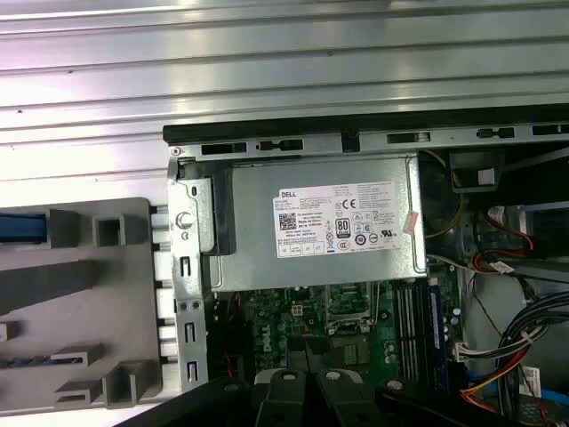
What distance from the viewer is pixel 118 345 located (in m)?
0.36

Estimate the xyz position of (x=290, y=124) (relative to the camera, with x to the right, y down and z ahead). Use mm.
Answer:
(5, -55, 210)

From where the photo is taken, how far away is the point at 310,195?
221 mm

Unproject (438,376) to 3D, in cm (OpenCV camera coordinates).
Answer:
(15.2, 15.4, 33.9)

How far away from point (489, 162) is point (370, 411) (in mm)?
194

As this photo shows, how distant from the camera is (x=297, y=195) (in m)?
0.22

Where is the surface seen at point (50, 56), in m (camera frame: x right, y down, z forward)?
(-0.254, -0.176, 0.382)

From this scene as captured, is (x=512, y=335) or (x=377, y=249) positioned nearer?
(x=377, y=249)

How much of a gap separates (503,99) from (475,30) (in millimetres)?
84

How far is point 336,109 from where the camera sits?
1.269ft

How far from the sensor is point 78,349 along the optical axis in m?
0.35

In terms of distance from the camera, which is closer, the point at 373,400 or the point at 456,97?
the point at 373,400

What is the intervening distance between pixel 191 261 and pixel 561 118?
0.24 meters

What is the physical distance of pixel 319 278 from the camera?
219mm

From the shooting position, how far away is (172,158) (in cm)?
21.1

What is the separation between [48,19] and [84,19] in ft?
0.13

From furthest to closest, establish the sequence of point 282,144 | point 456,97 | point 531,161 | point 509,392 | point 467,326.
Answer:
point 456,97 → point 467,326 → point 509,392 → point 531,161 → point 282,144

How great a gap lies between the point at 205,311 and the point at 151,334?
19.5cm

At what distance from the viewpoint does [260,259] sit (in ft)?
0.72

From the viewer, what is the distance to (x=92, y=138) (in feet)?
1.24

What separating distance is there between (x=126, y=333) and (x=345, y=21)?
41.1 cm

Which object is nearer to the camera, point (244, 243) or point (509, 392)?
point (244, 243)

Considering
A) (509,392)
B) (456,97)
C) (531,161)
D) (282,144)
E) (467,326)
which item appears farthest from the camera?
(456,97)
